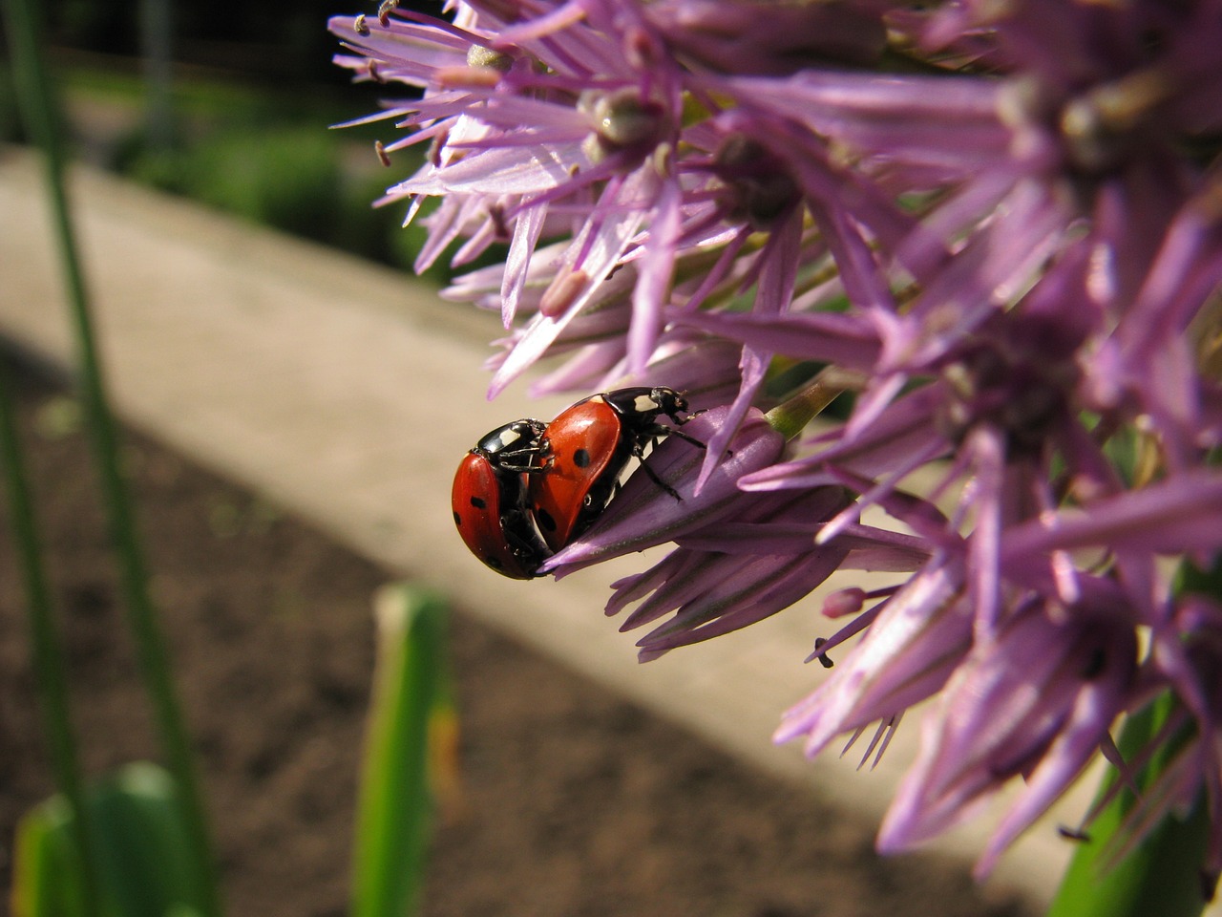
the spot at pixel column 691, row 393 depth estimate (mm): 66
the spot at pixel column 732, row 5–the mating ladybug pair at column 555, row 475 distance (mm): 23
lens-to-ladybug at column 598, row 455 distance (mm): 71
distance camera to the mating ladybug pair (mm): 71
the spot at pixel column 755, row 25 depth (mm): 53
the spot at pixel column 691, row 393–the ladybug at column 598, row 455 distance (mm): 6
